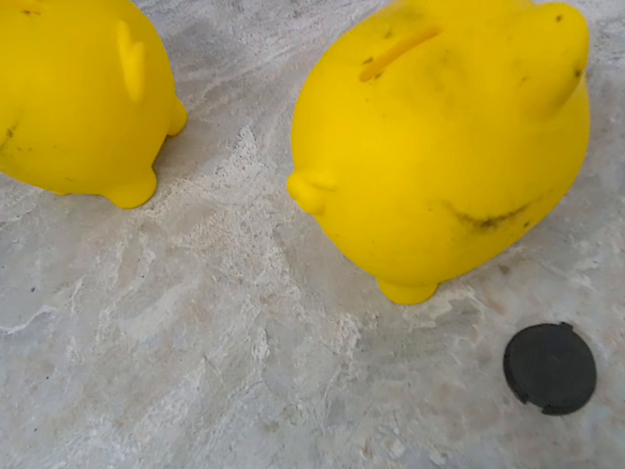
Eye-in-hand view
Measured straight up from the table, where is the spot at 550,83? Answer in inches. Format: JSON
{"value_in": 3.9}
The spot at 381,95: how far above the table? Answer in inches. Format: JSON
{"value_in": 3.8}
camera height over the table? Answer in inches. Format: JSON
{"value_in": 9.0}
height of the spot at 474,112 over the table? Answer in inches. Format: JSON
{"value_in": 3.7}
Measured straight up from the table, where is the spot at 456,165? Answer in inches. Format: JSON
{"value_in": 3.3}
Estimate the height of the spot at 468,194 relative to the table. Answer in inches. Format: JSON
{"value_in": 3.0}
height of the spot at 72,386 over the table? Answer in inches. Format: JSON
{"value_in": 0.0}
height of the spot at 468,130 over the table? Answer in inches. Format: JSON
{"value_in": 3.6}
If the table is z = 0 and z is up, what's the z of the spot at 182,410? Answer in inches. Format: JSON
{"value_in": 0.0}
